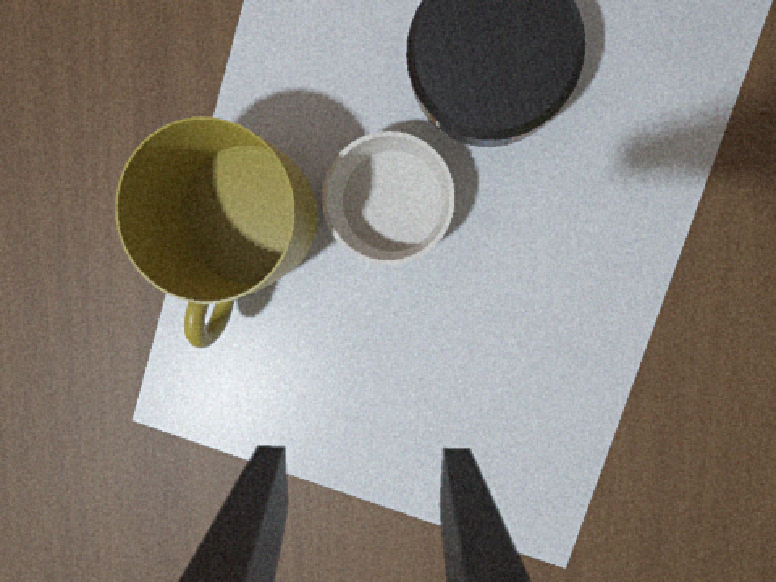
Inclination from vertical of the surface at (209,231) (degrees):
90
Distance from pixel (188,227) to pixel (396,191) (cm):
11.9
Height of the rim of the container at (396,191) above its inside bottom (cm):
2.5
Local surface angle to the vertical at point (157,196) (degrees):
3
